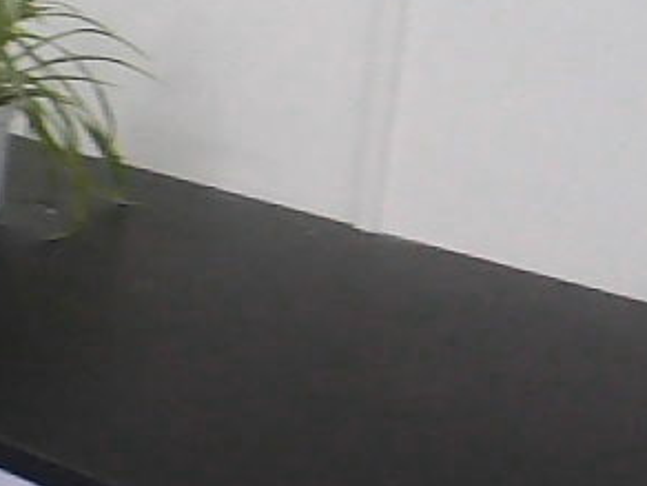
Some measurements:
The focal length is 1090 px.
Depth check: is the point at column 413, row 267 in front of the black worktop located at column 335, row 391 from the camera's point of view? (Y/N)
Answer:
N
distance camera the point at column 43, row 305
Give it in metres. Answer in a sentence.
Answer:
The camera is separated from the point at column 43, row 305 by 0.968 metres.
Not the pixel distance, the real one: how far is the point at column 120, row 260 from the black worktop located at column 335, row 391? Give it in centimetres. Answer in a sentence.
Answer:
The actual distance between the point at column 120, row 260 and the black worktop located at column 335, row 391 is close to 34.3 centimetres.
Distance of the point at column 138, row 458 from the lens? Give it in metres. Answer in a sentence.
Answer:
From where the picture was taken, the point at column 138, row 458 is about 0.728 metres away.
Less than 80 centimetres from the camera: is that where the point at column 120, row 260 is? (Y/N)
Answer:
N
